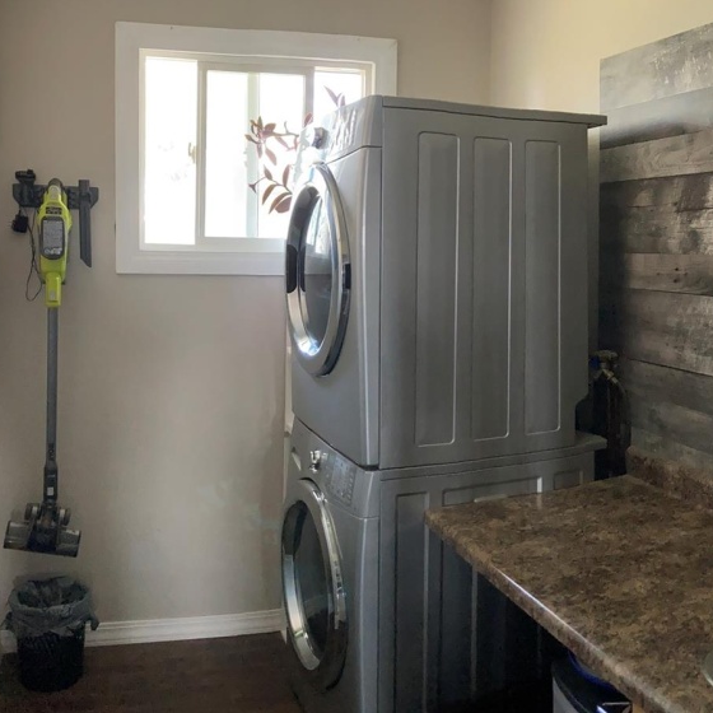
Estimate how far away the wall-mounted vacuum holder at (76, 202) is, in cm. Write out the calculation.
Opposite edges: (86, 179), (86, 265)
Actual span ≈ 27.5 cm
Span in pixels = 265 - 179 = 86 px
Focal length ≈ 900 px
Distance from the camera = focal length · actual span / span in pixels = 900 · 27.5 / 86 = 287.8 cm
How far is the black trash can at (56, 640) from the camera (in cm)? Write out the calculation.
Opposite edges: (51, 575), (51, 692)
Actual span ≈ 35.6 cm
Span in pixels = 692 - 575 = 117 px
Distance from the camera = focal length · actual span / span in pixels = 900 · 35.6 / 117 = 273.8 cm
